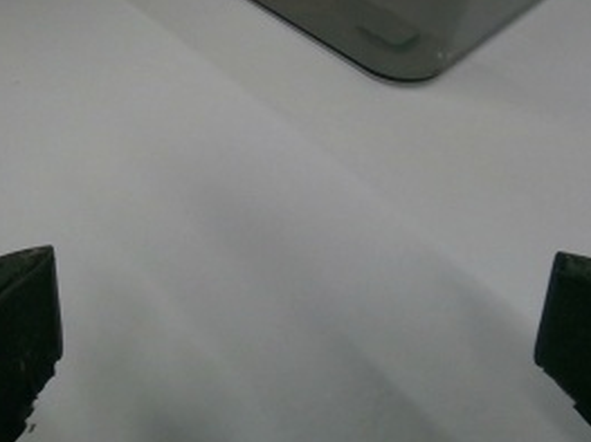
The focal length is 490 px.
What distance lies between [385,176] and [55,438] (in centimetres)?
12.1

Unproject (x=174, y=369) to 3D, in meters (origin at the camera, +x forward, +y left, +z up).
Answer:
(0.120, 0.031, -0.037)

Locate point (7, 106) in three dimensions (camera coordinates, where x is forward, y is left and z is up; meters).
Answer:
(0.166, 0.103, 0.041)

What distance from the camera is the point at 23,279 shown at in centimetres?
7.0

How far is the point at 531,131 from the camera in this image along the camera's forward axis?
7.25 inches

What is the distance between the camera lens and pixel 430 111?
0.185 metres

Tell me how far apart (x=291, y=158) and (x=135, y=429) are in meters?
0.095

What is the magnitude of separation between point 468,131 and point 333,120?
0.048 metres

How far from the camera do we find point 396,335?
0.432 ft

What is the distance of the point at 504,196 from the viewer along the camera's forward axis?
164 mm

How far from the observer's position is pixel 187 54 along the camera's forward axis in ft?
0.626

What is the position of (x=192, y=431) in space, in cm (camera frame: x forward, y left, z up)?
(11.2, 2.4, -4.9)

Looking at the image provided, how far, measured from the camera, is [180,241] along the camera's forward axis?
0.464 ft

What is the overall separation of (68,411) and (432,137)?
0.466 feet

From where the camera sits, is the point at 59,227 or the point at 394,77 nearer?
the point at 59,227

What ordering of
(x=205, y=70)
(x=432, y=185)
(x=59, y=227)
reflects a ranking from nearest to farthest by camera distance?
1. (x=59, y=227)
2. (x=432, y=185)
3. (x=205, y=70)

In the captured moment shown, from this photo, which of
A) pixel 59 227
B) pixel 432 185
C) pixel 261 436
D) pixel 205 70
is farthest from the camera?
pixel 205 70

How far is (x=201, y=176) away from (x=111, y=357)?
0.064 meters

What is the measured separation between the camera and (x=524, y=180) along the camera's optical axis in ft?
0.555

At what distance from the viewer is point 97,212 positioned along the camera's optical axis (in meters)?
0.144

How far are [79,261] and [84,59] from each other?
0.093 m

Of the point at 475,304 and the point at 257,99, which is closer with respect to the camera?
the point at 475,304

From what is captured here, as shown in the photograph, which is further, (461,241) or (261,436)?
(461,241)
